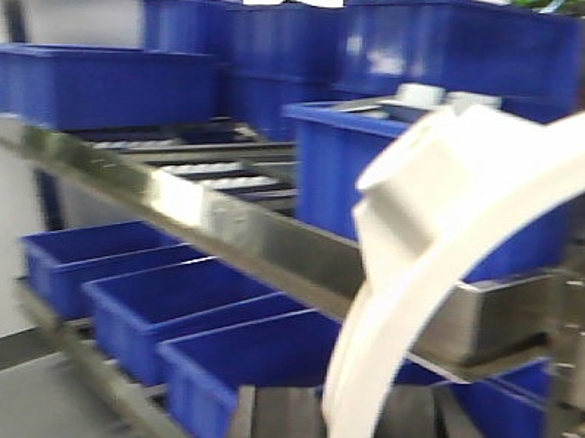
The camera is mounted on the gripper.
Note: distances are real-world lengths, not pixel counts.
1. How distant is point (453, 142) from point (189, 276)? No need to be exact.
2.0 meters
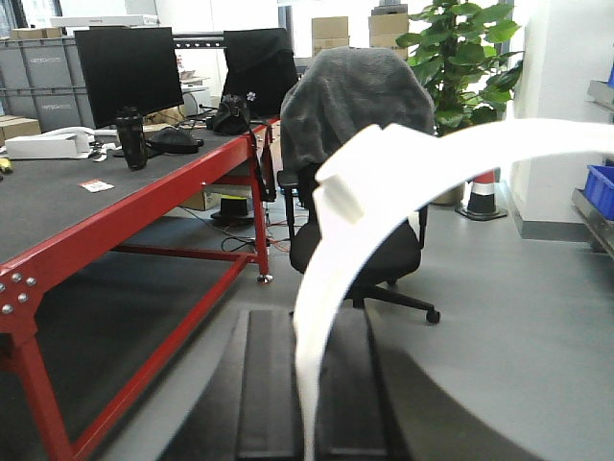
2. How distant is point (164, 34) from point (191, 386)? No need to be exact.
1.3 meters
